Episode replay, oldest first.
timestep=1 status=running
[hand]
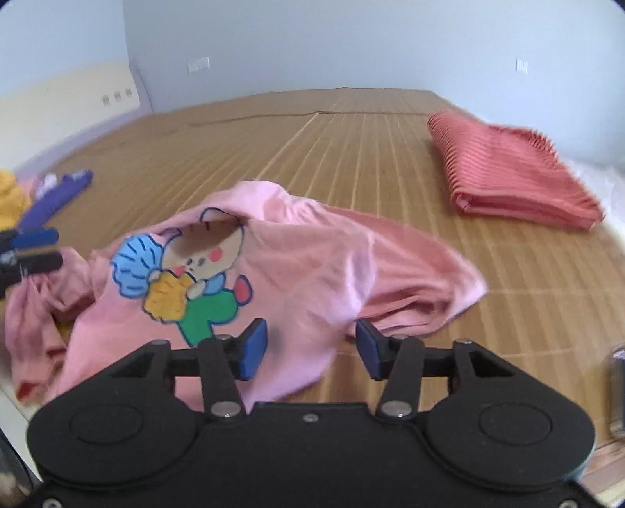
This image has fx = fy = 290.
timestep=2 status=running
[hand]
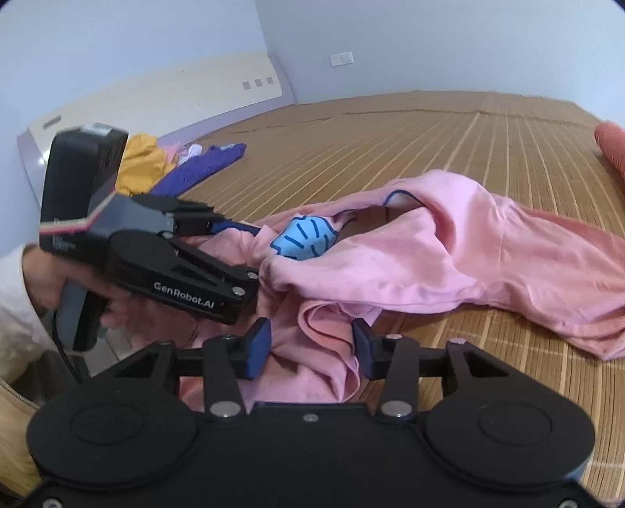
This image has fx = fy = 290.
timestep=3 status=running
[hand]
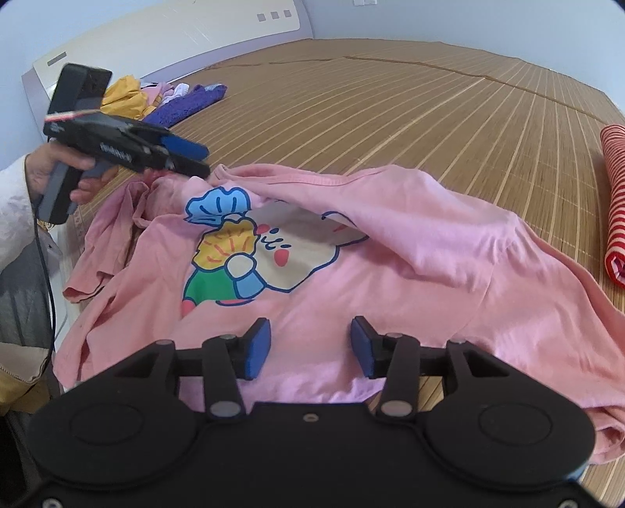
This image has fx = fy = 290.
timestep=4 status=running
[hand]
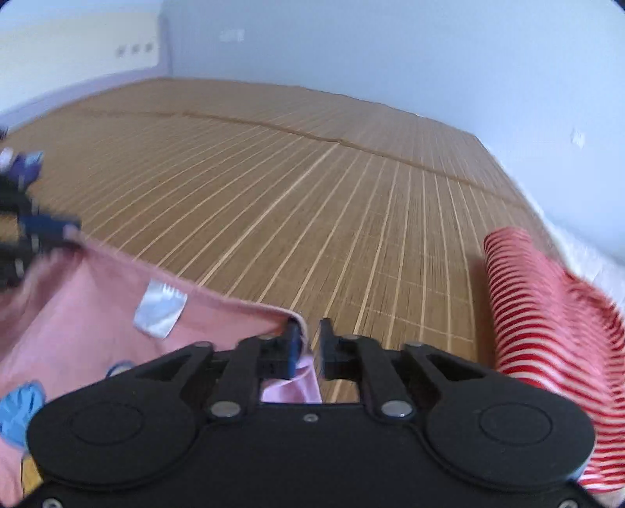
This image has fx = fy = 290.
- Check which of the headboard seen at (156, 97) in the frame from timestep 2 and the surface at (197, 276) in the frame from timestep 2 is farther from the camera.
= headboard seen at (156, 97) in the frame from timestep 2
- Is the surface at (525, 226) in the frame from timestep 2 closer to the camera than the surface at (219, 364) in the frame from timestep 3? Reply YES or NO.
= NO
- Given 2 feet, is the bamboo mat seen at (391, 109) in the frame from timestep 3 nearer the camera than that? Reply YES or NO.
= YES
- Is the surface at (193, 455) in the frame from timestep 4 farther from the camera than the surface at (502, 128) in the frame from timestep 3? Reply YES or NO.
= NO
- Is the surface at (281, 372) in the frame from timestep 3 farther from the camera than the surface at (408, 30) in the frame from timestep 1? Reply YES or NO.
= NO
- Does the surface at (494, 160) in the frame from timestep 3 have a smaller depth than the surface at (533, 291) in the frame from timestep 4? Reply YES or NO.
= NO
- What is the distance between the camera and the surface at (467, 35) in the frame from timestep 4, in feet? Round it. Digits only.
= 3
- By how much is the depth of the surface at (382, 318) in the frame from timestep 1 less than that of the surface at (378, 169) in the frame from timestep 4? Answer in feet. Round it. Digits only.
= 1
